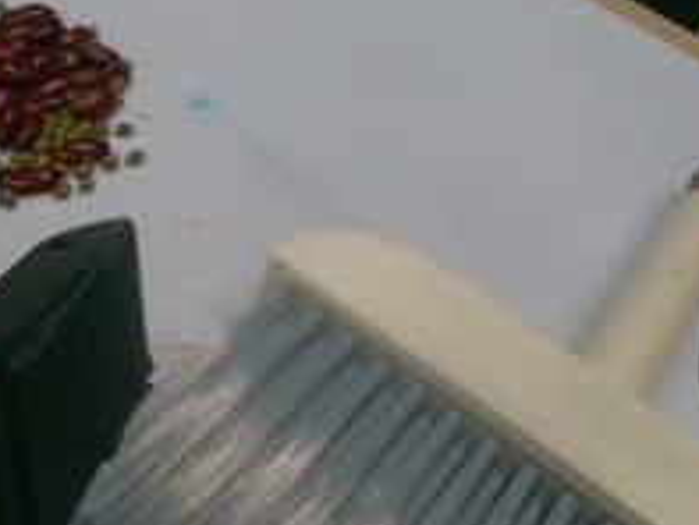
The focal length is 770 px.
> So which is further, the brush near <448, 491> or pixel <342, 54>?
Pixel <342, 54>
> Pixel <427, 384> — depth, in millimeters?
About 171 mm
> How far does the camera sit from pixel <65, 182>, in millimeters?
About 208 mm
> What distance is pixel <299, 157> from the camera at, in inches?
About 10 in
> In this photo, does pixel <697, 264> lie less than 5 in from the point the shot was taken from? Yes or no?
No
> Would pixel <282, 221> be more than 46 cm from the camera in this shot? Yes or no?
No
